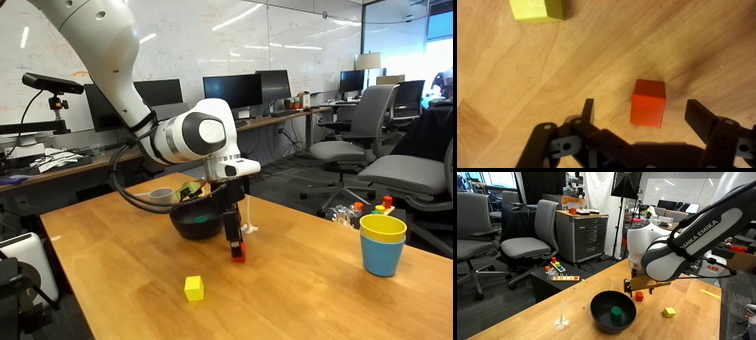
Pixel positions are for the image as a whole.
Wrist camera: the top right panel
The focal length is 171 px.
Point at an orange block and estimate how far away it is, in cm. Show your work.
Pixel: (647, 111)
Edge pixels: (644, 126), (651, 80)
Span in the image = √((651 − 644)² + (126 − 80)²) = 47 px
Real span ≈ 4.4 cm
Depth = focal length × real span / span in the image = 171 × 4.4 / 47 = 16.0 cm
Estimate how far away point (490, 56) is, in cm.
21.5
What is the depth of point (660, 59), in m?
0.161
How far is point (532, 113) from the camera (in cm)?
23.8
